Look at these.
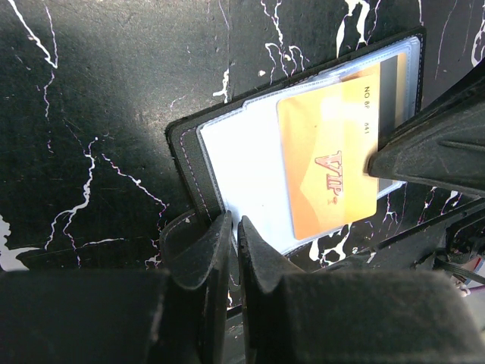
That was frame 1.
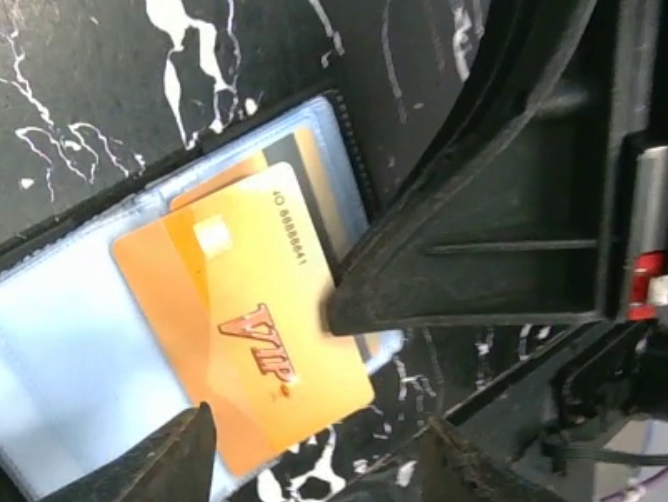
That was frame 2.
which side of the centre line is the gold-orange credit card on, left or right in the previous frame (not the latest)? right
